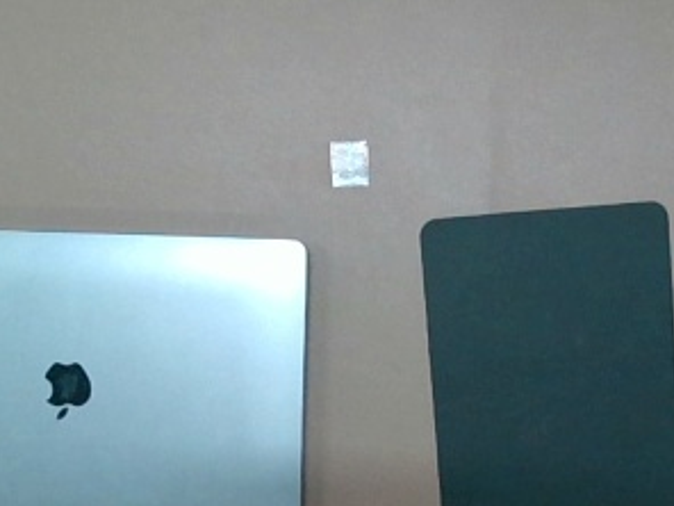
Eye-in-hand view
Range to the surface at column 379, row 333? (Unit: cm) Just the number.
58.2

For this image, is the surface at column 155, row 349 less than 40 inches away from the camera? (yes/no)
yes

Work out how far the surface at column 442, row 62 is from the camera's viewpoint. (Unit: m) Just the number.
0.585

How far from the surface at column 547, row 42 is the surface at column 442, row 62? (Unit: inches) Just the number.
2.7

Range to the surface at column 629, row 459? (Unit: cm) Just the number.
56.8

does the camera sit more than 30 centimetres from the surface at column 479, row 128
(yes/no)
yes

